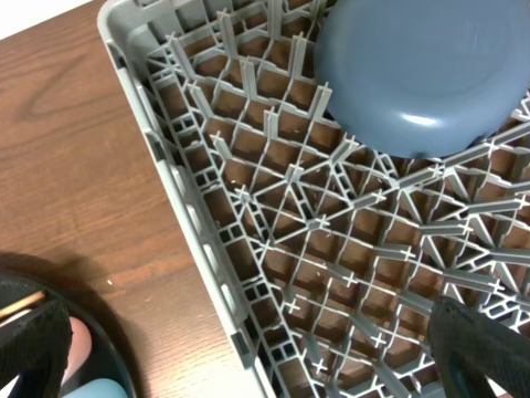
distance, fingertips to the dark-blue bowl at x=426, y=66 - 30.2 centimetres
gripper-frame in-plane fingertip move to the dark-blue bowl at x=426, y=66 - right by 15.4 centimetres, up by 4.6 centimetres
